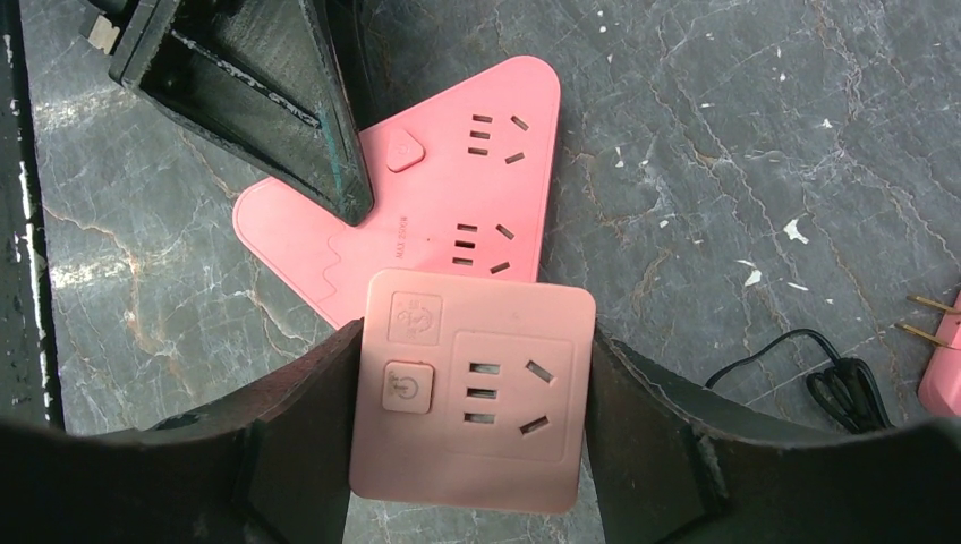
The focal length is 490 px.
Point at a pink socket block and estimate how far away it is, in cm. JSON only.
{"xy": [475, 348], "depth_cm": 12.3}
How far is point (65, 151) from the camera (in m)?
0.25
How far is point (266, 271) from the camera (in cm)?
23.0
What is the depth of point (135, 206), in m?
0.24
